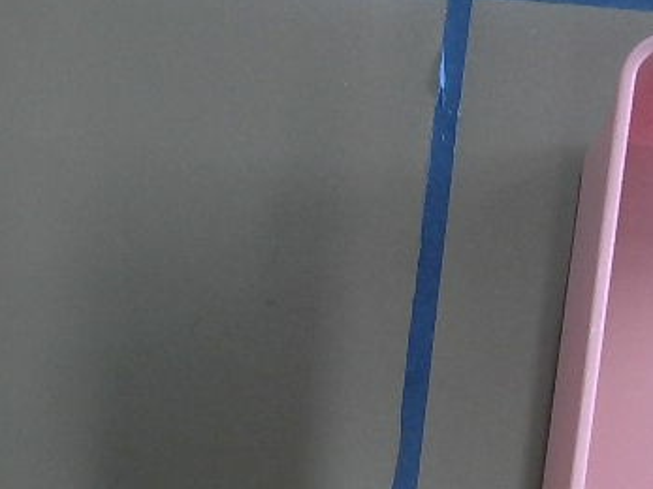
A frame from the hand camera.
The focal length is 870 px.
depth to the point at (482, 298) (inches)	13.7
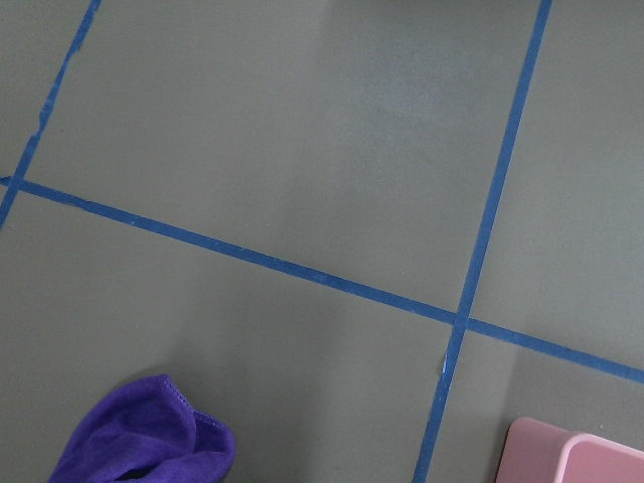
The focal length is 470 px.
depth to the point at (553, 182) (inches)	15.7
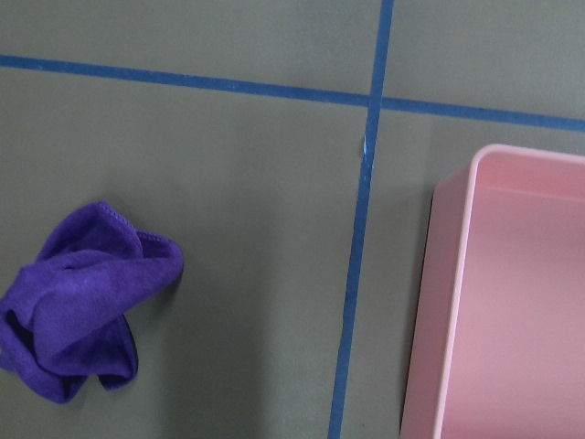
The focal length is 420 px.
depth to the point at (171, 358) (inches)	14.1
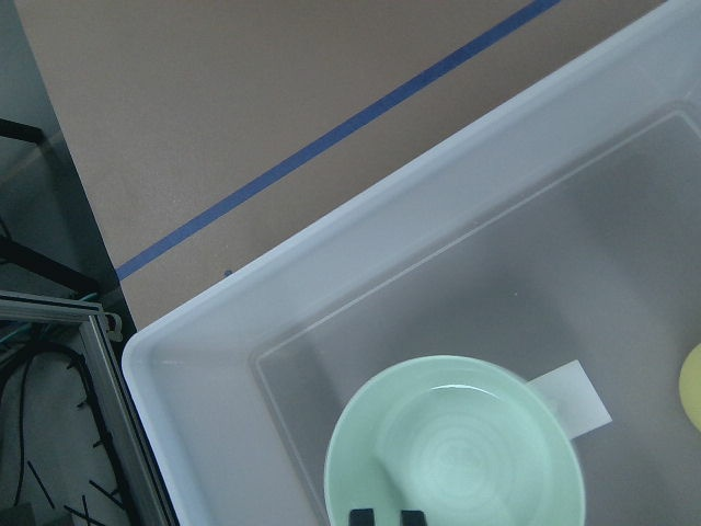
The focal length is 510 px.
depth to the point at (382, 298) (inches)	12.1
